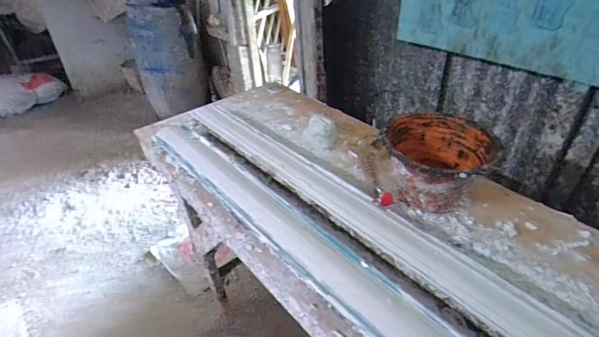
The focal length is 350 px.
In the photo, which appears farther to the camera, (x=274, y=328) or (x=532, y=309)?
(x=274, y=328)

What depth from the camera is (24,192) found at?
2280 mm

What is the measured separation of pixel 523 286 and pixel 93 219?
2148mm

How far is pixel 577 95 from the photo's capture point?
1.04 meters

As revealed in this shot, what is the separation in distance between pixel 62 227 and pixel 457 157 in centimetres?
212.4

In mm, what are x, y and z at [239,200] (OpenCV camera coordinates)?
(-138, 73, 803)

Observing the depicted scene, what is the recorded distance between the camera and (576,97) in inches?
41.25

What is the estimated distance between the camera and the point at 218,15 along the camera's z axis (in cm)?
261.9

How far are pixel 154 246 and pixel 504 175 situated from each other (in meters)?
1.71

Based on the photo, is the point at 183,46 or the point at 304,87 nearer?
the point at 304,87

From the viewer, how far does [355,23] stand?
1.65 m

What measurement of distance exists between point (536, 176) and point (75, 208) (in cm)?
238.7

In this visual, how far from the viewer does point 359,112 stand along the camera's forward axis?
1.85 m

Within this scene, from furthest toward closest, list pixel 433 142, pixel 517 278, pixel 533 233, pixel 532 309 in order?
pixel 433 142 → pixel 533 233 → pixel 517 278 → pixel 532 309

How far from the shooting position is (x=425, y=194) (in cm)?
78.8

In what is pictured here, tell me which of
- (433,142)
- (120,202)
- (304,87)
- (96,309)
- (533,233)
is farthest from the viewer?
(120,202)

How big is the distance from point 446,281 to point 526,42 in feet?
2.81

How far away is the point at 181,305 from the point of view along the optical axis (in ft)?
5.15

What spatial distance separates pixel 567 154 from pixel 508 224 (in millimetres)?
543

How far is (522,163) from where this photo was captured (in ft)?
4.21

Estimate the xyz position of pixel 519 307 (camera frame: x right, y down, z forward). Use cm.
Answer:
(36.1, 22.9, 57.5)

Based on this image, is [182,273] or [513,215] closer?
[513,215]

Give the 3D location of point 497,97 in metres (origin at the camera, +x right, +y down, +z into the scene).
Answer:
(0.726, -0.260, 1.285)
